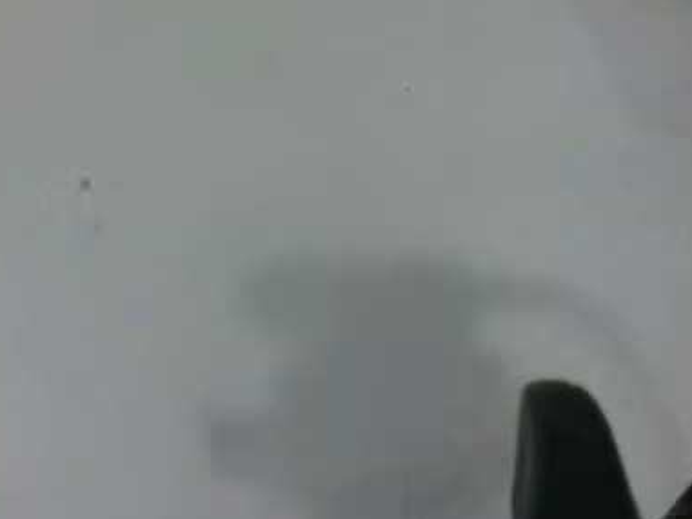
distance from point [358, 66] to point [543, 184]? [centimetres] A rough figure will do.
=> Best guess: 10cm.
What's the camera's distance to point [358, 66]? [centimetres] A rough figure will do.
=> I'd estimate 50cm.
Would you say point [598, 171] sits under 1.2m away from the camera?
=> yes
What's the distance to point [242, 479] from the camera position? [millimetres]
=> I'd say 505mm.
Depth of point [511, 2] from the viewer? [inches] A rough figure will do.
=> That's 20in.
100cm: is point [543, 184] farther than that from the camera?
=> no
